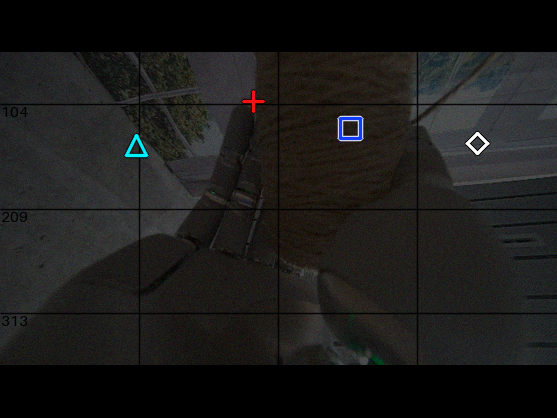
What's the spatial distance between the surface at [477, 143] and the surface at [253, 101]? 65.8 cm.
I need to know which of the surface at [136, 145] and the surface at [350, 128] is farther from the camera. The surface at [136, 145].
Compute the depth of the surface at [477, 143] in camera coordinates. 57.0 cm.
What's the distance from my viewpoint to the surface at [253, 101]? 51.1 cm.
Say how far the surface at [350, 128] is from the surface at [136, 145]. 81.8 cm.
